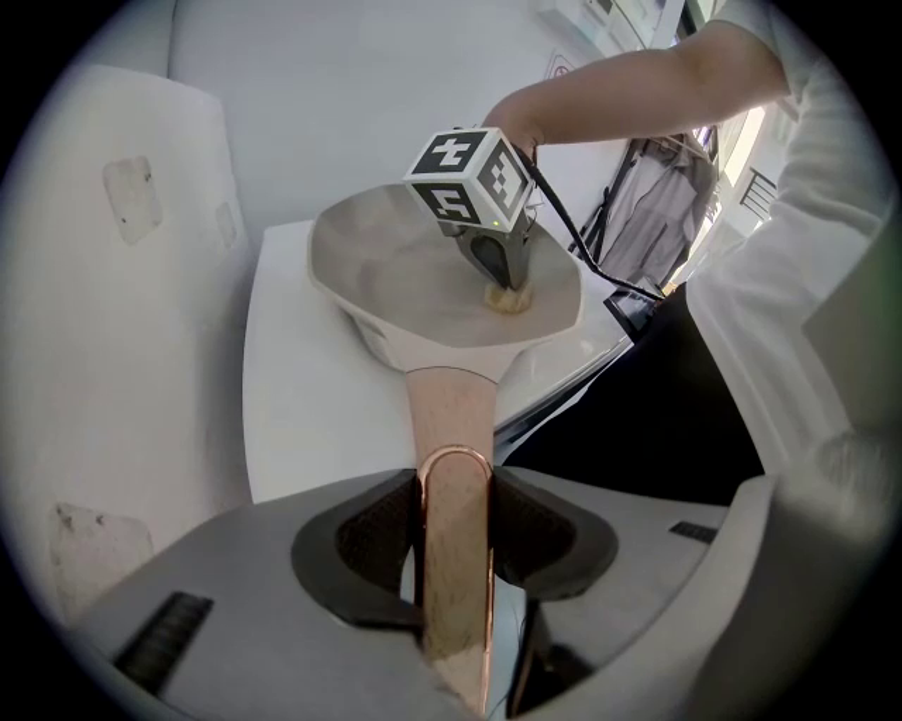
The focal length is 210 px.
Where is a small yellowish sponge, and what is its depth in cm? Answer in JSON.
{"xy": [505, 302], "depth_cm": 27.9}
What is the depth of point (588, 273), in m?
0.461
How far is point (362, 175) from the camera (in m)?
0.292
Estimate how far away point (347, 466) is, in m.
0.118
